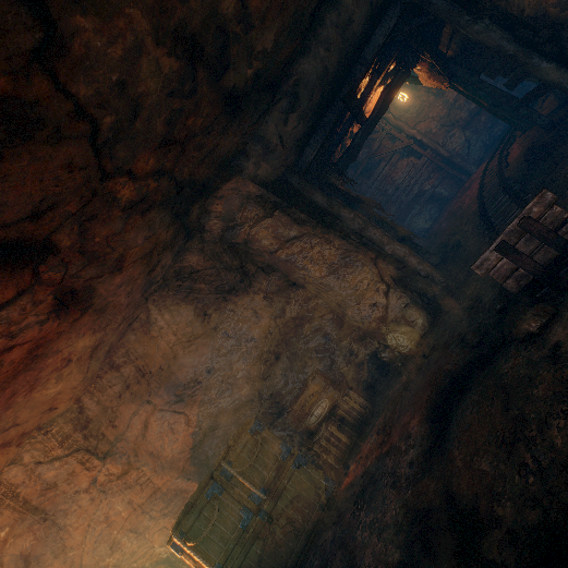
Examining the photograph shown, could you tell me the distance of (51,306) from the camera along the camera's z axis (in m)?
4.66

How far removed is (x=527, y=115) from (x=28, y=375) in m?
11.6

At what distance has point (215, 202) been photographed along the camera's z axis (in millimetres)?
7377

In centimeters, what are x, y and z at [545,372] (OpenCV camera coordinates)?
(232, 77, 309)

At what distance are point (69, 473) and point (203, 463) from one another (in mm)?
2988

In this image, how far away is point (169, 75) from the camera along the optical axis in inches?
149

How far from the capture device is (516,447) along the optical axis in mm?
2892

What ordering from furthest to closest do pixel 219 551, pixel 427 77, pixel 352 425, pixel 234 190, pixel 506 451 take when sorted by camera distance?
pixel 427 77 → pixel 234 190 → pixel 352 425 → pixel 219 551 → pixel 506 451

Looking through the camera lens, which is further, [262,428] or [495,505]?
[262,428]

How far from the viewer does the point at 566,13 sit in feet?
17.1

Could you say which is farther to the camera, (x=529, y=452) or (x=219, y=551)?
(x=219, y=551)

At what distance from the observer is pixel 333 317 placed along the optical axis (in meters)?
8.44

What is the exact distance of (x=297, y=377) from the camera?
28.4 feet

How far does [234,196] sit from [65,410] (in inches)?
217

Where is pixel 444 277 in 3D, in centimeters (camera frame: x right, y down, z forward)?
(341, -16, 734)

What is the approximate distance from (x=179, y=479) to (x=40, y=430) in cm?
329

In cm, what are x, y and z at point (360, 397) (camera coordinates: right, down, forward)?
(148, 216, 685)

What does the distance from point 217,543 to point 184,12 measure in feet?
22.7

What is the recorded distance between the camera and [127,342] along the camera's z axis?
7.86m

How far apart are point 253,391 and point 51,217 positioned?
6.06 metres

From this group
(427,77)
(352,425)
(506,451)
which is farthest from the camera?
(427,77)

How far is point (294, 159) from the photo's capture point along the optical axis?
25.3 ft

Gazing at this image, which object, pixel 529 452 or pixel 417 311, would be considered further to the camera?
pixel 417 311
